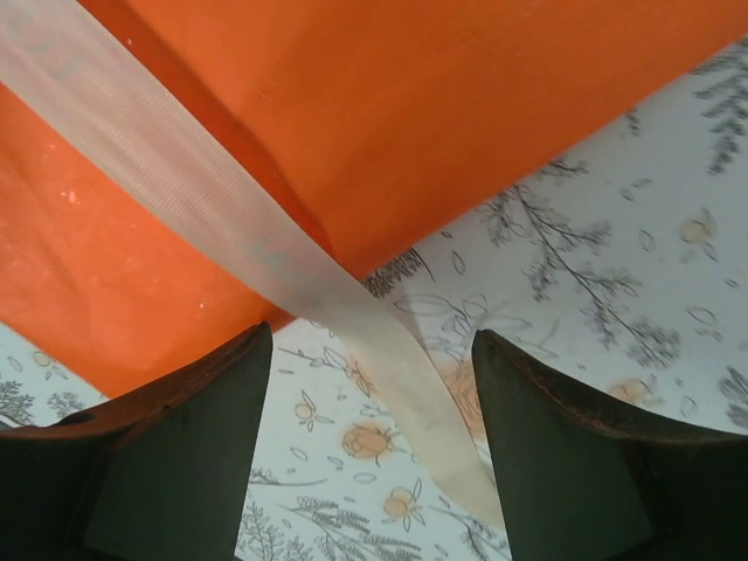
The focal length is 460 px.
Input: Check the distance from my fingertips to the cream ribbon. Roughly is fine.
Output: Around 11 cm.
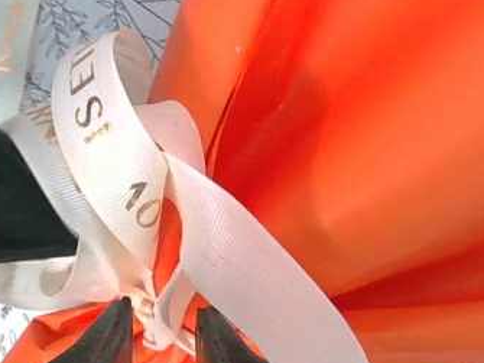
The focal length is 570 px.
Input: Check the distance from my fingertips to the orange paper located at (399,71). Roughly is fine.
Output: Around 9 cm.
